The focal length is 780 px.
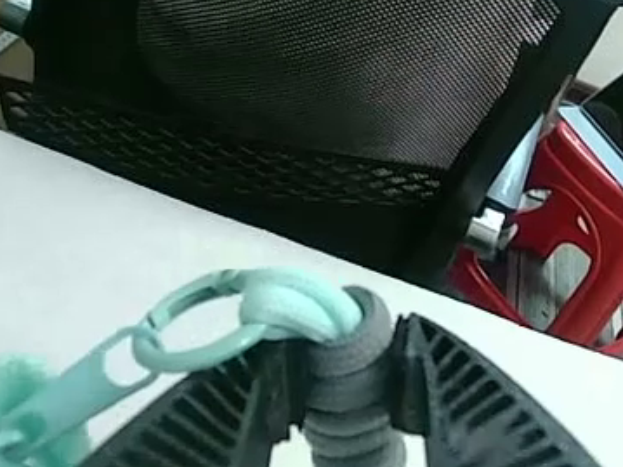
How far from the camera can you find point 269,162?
703 mm

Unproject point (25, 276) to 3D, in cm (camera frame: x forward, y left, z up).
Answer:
(43.3, 15.1, -2.3)

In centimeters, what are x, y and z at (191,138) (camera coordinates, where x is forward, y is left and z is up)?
(69.2, 10.4, 8.3)

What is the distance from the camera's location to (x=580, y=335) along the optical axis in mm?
1392

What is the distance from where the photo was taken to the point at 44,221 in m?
0.46

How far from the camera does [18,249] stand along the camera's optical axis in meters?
0.45

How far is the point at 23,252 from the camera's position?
0.44 metres

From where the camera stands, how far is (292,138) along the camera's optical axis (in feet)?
2.25

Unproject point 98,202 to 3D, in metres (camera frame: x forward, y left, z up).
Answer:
(0.482, 0.127, 0.019)

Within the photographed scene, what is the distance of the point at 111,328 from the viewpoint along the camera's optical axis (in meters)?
0.42

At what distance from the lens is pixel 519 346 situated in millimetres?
474

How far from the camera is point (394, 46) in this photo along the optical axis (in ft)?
1.97
